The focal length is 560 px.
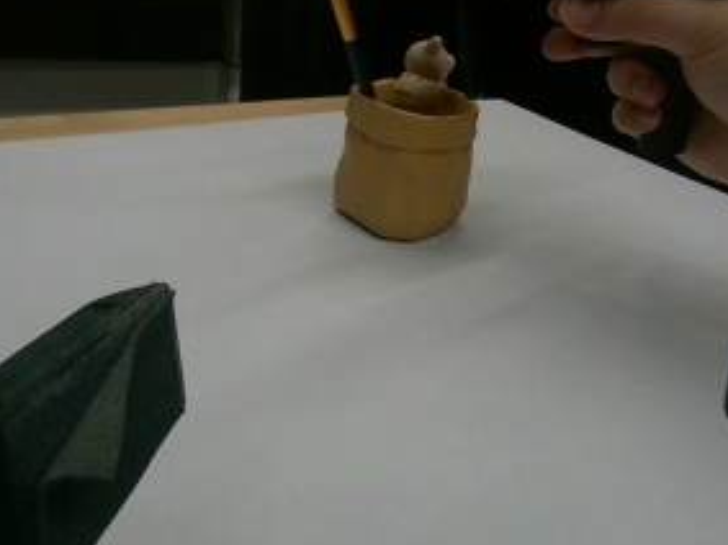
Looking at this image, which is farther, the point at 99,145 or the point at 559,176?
the point at 559,176

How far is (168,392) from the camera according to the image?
3.25 inches

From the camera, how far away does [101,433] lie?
0.223 feet

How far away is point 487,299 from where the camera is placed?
29.7 centimetres

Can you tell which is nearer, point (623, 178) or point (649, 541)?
point (649, 541)

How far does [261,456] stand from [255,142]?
29.4cm

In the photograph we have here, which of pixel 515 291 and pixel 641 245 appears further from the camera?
pixel 641 245

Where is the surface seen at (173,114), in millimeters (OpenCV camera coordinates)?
(-171, -142, 515)

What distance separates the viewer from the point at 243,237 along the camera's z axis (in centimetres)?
31.2

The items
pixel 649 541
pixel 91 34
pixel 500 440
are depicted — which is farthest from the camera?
pixel 91 34

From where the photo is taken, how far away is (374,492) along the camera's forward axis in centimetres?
18.6

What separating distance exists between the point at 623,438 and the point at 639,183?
348mm

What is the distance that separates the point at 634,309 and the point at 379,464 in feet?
0.639

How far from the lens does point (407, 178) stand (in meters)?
0.309

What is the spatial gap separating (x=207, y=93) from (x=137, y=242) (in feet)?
5.400

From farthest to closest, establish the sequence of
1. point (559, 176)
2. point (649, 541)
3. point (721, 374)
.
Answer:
point (559, 176), point (721, 374), point (649, 541)

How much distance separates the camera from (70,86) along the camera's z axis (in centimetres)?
157.8

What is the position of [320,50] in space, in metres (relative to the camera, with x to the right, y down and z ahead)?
(-0.172, -0.887, 2.248)

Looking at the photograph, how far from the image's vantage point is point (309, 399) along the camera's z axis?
0.218m

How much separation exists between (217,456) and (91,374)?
134 millimetres

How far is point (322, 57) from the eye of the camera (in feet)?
7.458

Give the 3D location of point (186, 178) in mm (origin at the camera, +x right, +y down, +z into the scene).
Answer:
(-113, -60, 364)

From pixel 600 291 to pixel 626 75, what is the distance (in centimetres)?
12.1
